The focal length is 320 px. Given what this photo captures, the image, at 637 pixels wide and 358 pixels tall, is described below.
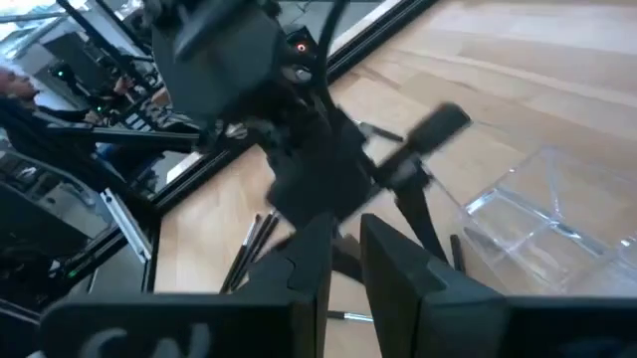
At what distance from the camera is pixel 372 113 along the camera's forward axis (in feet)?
1.565

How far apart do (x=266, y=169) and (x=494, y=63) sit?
36.1 centimetres

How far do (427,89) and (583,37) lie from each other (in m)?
0.172

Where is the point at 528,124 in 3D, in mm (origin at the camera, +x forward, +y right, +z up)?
(315, 208, 53)

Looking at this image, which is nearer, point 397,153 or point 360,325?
point 397,153

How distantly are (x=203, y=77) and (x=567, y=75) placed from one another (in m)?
0.365

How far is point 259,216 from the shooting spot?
0.455m

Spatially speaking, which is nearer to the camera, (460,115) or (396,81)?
(460,115)

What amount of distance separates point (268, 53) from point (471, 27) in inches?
18.29

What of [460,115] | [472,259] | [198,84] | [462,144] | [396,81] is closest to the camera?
[198,84]

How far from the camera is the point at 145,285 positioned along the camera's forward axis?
19.24 inches

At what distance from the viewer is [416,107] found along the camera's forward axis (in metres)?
0.429

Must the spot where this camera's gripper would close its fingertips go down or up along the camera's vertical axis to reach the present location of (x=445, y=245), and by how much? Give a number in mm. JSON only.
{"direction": "down", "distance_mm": 40}

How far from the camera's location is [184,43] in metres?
0.147

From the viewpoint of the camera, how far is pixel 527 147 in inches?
11.72

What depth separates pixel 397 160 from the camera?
0.208 metres

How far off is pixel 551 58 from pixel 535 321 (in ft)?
1.410

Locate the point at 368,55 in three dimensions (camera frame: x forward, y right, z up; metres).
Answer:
(0.617, 0.099, 0.237)

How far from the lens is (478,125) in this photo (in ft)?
1.147

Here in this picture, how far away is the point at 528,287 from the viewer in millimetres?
222

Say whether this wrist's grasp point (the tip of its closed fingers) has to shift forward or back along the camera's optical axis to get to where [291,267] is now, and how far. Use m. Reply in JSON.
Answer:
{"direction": "back", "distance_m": 0.041}

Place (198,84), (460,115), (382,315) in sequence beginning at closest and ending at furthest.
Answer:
(382,315) → (198,84) → (460,115)

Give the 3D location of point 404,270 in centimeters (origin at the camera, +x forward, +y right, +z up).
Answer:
(6.7, 1.8, -1.9)

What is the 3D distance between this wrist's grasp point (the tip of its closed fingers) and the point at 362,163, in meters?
0.074

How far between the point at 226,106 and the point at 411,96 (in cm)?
35.8

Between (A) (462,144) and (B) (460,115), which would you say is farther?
(A) (462,144)

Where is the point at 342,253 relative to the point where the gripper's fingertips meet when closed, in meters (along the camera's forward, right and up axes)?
(0.104, 0.006, -0.031)
